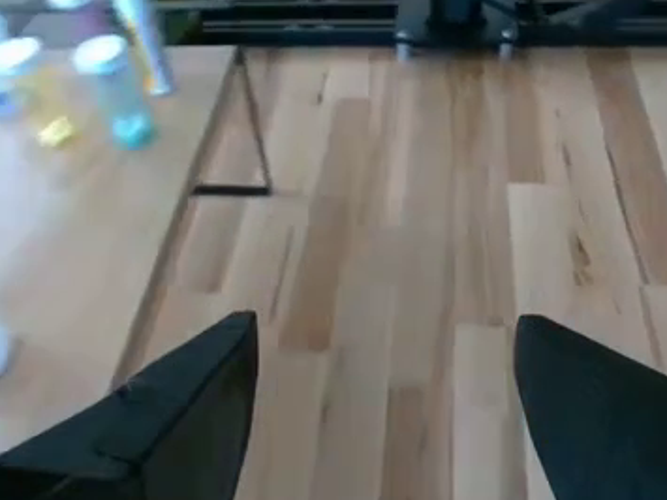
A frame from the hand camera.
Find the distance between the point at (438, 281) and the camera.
about 18.3 in

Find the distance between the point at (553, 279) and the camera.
about 18.0 in

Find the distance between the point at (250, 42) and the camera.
about 27.0 in

